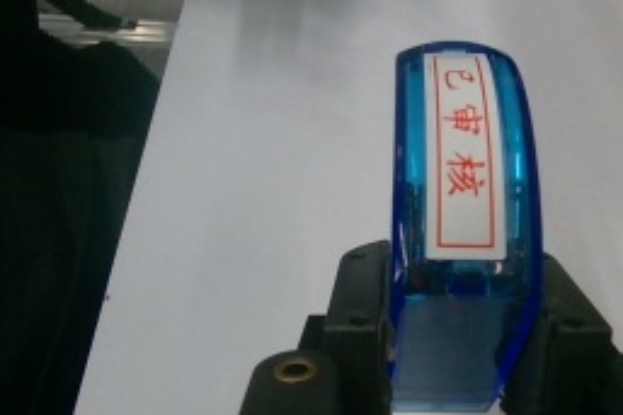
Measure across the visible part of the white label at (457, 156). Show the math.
Physical size ≈ 1.1 cm
Edge pixels: (428, 157), (501, 156)
Size in the image = √((501 − 428)² + (157 − 156)²) = 73 px
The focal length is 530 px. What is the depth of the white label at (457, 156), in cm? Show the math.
Depth = focal length × physical size ÷ size in the image = 530 × 1.1 ÷ 73 = 8.0 cm
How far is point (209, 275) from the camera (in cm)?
24.7
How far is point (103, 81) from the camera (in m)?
0.396
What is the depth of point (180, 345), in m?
0.228
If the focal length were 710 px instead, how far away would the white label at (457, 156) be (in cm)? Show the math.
Depth = focal length × physical size ÷ size in the image = 710 × 1.1 ÷ 73 = 10.7 cm
